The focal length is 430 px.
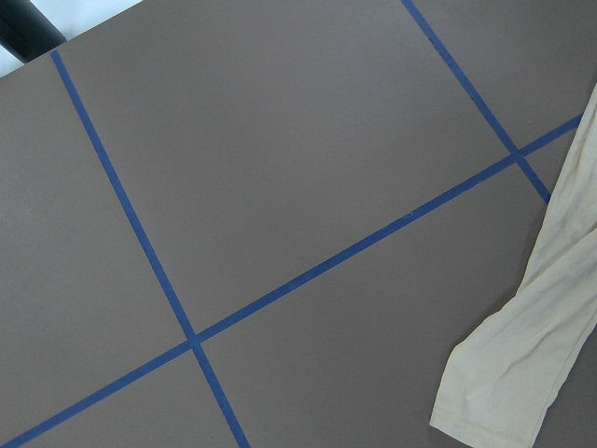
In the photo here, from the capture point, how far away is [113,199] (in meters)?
0.49

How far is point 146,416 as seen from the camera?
0.44 meters

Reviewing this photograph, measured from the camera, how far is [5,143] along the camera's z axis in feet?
1.68

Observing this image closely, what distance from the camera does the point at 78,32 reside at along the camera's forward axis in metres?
0.63

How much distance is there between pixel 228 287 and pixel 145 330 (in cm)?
9.7

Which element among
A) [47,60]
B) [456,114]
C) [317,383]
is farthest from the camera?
[47,60]

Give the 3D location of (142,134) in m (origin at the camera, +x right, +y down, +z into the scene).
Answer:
(-0.182, -0.107, 0.504)

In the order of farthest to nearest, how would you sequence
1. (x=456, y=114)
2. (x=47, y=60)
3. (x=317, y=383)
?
(x=47, y=60)
(x=456, y=114)
(x=317, y=383)

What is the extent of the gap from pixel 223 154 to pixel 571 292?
39.1cm

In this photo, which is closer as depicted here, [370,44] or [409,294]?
[409,294]

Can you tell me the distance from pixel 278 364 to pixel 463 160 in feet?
0.96

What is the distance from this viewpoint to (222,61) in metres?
0.52

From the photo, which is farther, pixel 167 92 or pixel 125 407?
pixel 167 92

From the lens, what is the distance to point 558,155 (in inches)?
18.39

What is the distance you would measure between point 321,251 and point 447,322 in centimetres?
14.7

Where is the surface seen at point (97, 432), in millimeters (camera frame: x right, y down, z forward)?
(-206, 211, 443)

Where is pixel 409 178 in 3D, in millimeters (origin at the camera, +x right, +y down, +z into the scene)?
(120, -52, 473)

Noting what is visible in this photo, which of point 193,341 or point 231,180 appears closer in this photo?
point 193,341

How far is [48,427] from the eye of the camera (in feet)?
1.47

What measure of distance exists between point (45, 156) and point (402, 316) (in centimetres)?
44.4

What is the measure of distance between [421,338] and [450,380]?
0.155ft

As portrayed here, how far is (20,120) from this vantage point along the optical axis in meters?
0.52

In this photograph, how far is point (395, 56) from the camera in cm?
50.2
